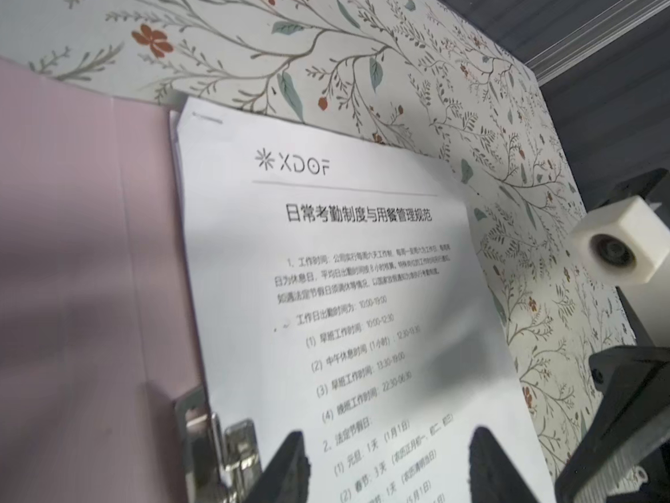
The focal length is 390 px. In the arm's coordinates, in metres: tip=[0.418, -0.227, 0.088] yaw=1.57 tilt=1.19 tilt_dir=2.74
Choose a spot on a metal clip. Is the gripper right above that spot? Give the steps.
Metal clip: at (221, 455)
Going straight down, the gripper lands at: (251, 465)
Gap right in the picture ≈ -0.012 m
Gap up in the picture ≈ 0.003 m
Picture right, in the arm's axes = (cos(yaw), sin(yaw)) = (cos(1.57), sin(1.57)) = (0.001, 1.000)
Picture up, in the arm's axes = (-sin(yaw), cos(yaw)) = (-1.000, 0.001)
Move = gap right × picture right + gap up × picture up = -0.012 × (0.001, 1.000) + 0.003 × (-1.000, 0.001) = (-0.003, -0.012) m
Goal = tip + move = (0.418, -0.227) + (-0.003, -0.012) = (0.415, -0.239) m
Length of the move = √((-0.003)² + (-0.012)²) = 0.012 m
Lined up (within 0.02 m)? 0.012 < 0.02, so yes
